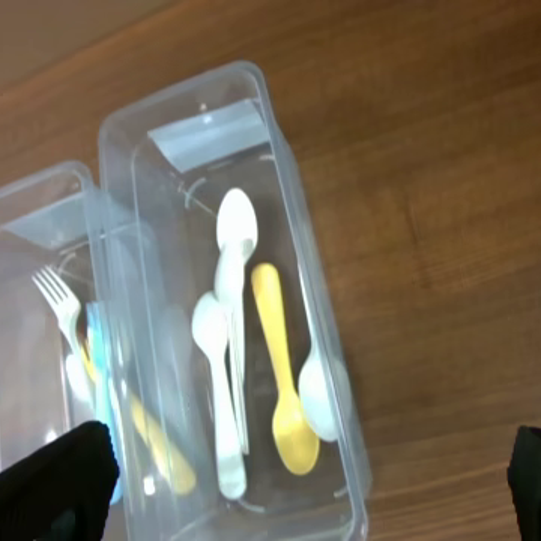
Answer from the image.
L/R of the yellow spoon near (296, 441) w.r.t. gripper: left
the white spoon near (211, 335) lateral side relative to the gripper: left
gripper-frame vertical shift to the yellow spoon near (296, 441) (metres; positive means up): -0.186
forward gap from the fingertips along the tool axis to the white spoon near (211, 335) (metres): 0.264
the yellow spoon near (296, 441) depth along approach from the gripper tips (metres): 0.194
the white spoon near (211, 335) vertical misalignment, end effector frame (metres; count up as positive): -0.142
